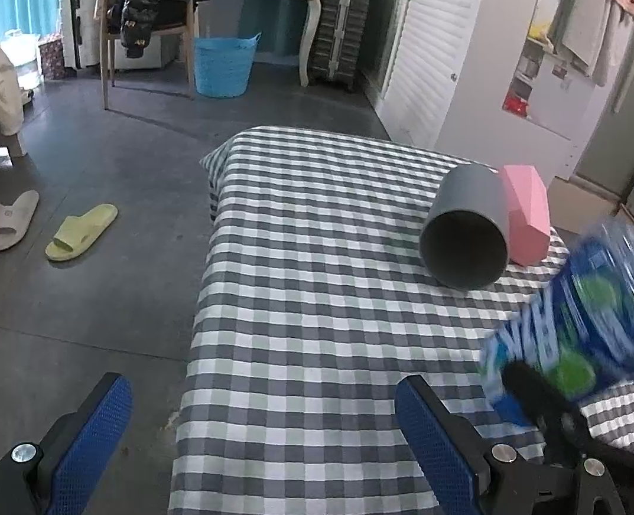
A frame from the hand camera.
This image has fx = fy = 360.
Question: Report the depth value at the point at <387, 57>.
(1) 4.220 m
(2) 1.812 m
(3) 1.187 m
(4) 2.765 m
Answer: (2) 1.812 m

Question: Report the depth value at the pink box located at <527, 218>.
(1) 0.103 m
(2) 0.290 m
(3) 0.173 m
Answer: (2) 0.290 m

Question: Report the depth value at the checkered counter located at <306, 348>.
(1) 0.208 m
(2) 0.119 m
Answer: (1) 0.208 m

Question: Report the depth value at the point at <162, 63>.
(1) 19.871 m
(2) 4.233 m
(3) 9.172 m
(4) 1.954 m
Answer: (4) 1.954 m

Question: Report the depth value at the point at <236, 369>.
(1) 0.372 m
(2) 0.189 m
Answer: (2) 0.189 m

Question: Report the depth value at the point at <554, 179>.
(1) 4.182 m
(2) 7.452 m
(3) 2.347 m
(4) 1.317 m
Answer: (4) 1.317 m

